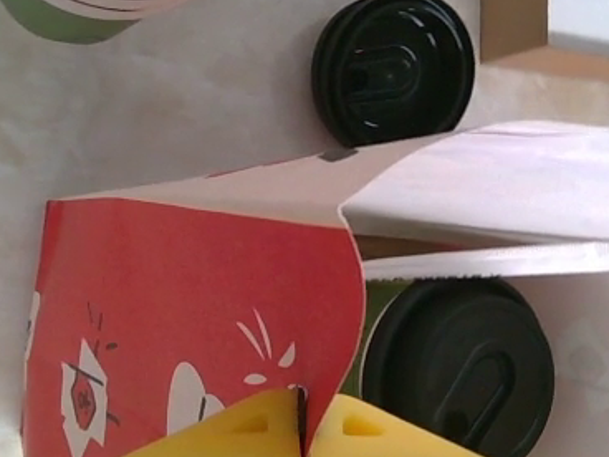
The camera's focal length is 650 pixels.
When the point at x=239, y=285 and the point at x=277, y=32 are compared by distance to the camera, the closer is the point at x=239, y=285.
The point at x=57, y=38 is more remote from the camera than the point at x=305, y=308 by 202 mm.
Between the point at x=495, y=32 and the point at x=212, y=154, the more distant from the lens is the point at x=495, y=32.
